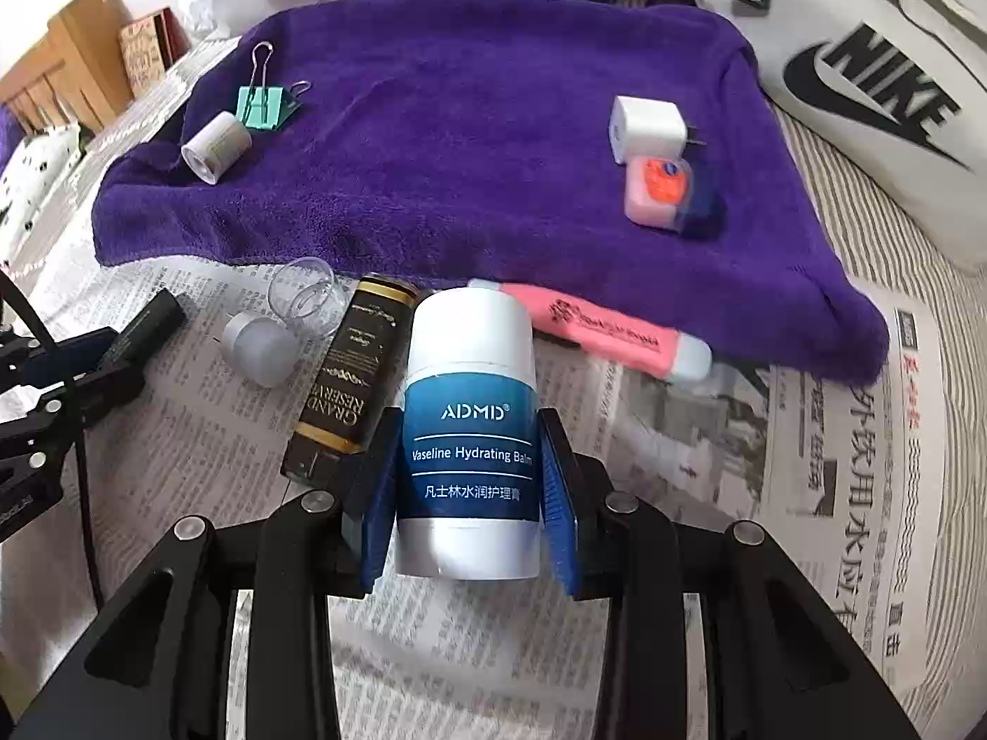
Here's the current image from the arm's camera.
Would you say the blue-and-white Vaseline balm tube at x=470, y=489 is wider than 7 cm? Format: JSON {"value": false}
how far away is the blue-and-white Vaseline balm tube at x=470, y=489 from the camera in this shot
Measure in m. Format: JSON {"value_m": 0.088}
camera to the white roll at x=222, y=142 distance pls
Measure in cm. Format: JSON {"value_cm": 18.8}
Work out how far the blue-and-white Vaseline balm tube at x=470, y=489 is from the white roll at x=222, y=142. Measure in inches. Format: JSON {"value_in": 8.2}
